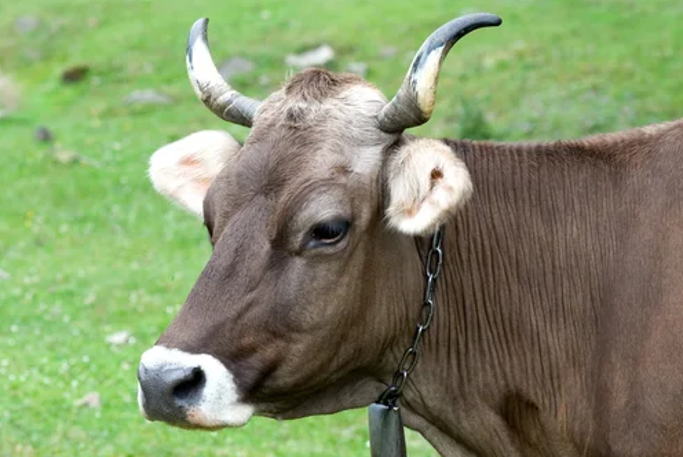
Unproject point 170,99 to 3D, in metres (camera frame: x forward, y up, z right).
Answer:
(21.73, 2.20, -2.93)

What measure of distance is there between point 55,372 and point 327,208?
6.54 m

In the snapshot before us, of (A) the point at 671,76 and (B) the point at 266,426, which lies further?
(A) the point at 671,76

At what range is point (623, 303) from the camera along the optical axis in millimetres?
5482

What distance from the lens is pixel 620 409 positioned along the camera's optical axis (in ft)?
17.6

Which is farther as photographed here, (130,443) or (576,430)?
(130,443)

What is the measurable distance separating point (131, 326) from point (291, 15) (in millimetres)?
14019

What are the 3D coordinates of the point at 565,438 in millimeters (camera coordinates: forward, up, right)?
(5617, -929, 990)

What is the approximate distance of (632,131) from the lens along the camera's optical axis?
589 centimetres

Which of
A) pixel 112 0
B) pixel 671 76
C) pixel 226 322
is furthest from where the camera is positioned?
pixel 112 0

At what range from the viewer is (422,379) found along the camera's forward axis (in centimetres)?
575

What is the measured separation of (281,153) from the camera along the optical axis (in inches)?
210

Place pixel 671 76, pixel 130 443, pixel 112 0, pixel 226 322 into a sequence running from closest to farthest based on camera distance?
1. pixel 226 322
2. pixel 130 443
3. pixel 671 76
4. pixel 112 0

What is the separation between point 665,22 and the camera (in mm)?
21547

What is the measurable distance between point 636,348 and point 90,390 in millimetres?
6360

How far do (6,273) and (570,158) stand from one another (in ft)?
31.4

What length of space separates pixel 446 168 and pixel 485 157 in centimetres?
75

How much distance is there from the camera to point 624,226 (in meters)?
5.63

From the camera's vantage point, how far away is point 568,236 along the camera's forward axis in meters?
5.76

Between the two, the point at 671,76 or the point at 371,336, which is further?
the point at 671,76

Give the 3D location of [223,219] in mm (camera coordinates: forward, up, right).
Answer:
(5296, 37, -491)

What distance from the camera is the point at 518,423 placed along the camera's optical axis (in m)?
5.73

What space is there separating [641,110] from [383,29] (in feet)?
23.9
